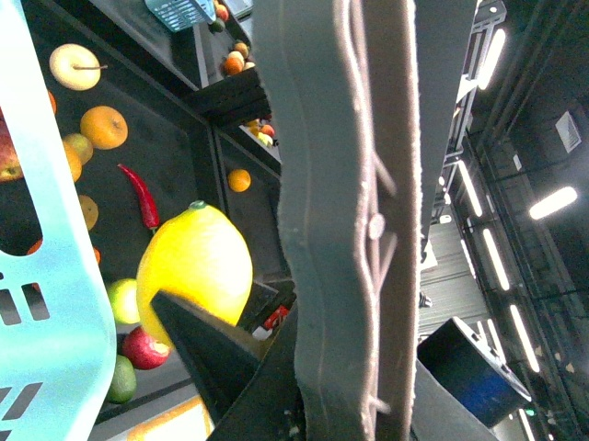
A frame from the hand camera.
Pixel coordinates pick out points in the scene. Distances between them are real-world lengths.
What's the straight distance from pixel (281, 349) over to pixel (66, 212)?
The distance is about 175 millimeters.
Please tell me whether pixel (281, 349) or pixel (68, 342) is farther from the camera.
It would be pixel (68, 342).
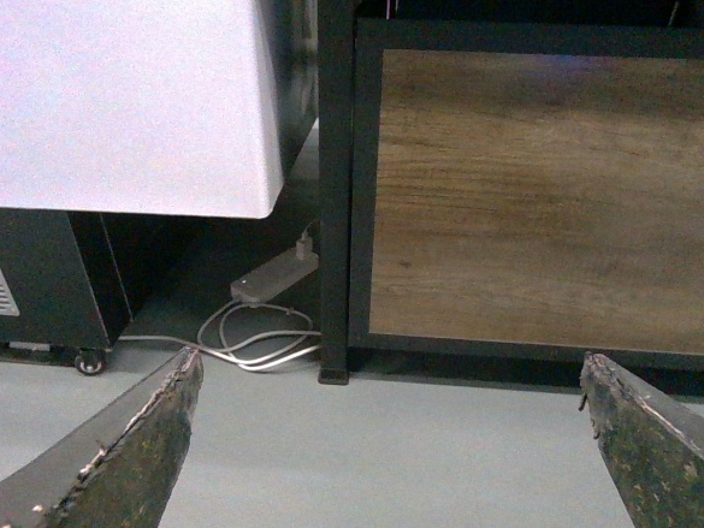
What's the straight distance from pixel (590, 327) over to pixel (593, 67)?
The distance is about 349 millimeters.
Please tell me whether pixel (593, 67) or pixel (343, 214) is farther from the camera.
It would be pixel (343, 214).
